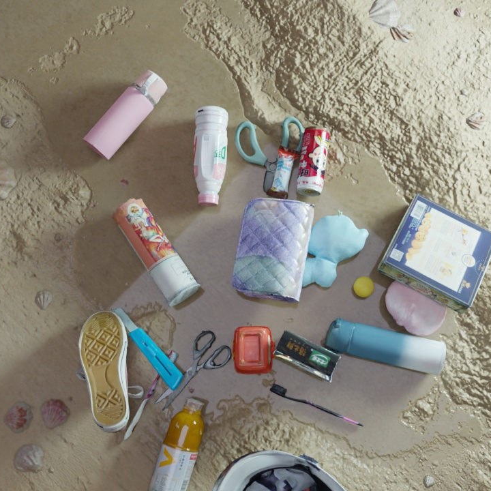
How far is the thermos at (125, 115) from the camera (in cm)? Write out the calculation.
Opposite edges: (160, 76), (95, 150)
Physical size parallel to the image plane ≈ 20.0 cm
Size in pixels = √((160 − 95)² + (150 − 76)²) = 98 px
Focal length ≈ 630 px
Depth = focal length × physical size / size in pixels = 630 × 20.0 / 98 = 128.6 cm
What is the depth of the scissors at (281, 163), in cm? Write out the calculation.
Opposite edges: (287, 117), (286, 198)
Physical size parallel to the image plane ≈ 16.8 cm
Size in pixels = √((287 − 286)² + (198 − 117)²) = 81 px
Depth = focal length × physical size / size in pixels = 630 × 16.8 / 81 = 130.7 cm
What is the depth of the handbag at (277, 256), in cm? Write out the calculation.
Opposite edges: (280, 198), (263, 298)
Physical size parallel to the image plane ≈ 19.6 cm
Size in pixels = √((280 − 263)² + (298 − 198)²) = 101 px
Depth = focal length × physical size / size in pixels = 630 × 19.6 / 101 = 122.3 cm
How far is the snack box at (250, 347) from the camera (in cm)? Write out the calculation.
Opposite edges: (253, 325), (254, 374)
Physical size parallel to the image plane ≈ 9.1 cm
Size in pixels = √((254 − 253)² + (374 − 325)²) = 49 px
Depth = focal length × physical size / size in pixels = 630 × 9.1 / 49 = 117.0 cm
